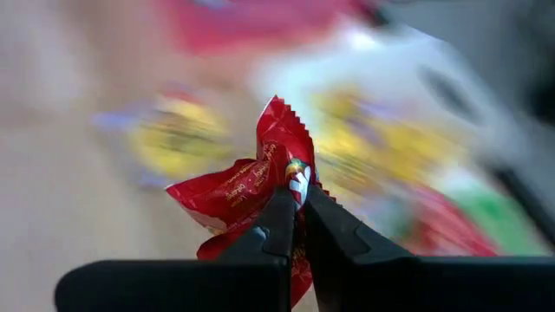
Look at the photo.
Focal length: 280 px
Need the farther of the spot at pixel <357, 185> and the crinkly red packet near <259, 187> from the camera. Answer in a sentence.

Out of the spot at pixel <357, 185> and the crinkly red packet near <259, 187>, the one further from the camera is the spot at pixel <357, 185>.

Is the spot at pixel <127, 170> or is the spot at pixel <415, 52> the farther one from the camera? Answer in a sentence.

Depth comparison of the spot at pixel <127, 170> and the spot at pixel <415, 52>: the farther is the spot at pixel <415, 52>.

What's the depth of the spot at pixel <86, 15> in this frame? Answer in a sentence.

In camera coordinates, the spot at pixel <86, 15> has a depth of 29.0 cm.

